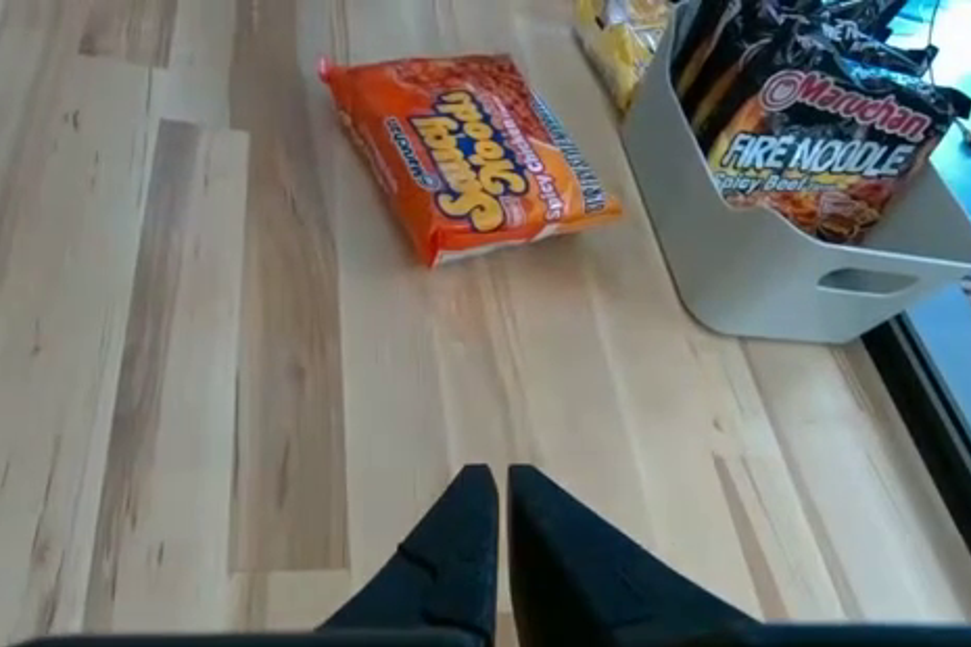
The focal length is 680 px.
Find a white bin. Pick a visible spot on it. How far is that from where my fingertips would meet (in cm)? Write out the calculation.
Where the fingertips would meet: at (507, 492), depth ≈ 10.9 cm
White bin: at (771, 282), depth ≈ 33.6 cm
Forward = object depth − fingertip depth = 33.6 − 10.9 = 22.7 cm
Right of the fingertips ≈ 15.4 cm
Down from the fingertips ≈ -6.5 cm
Total distance = √(forward² + right² + down²) = √(22.7² + 15.4² + (-6.5)²) = 28.2 cm
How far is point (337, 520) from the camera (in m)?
0.259
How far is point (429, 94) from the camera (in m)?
0.352
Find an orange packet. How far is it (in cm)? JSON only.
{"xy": [483, 174], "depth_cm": 33.2}
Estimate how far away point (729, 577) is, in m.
0.297
